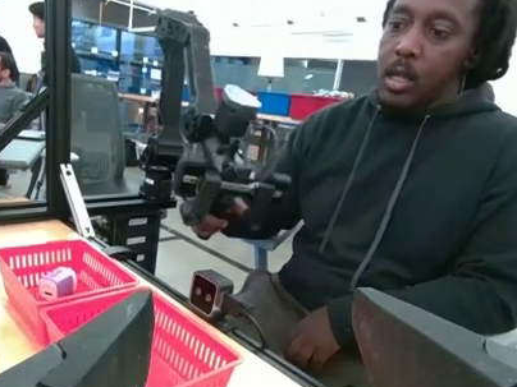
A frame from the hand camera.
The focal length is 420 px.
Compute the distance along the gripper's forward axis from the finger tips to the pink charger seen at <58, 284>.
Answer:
About 32.7 cm
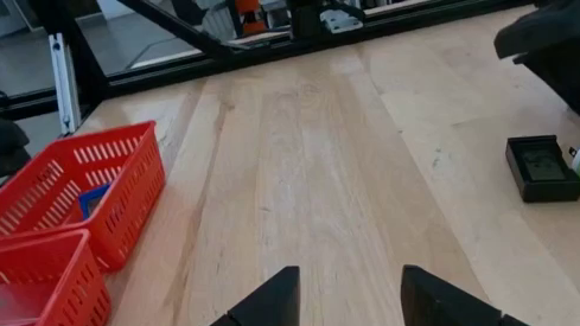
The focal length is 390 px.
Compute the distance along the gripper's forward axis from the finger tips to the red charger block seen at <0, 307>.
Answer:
About 8.5 cm
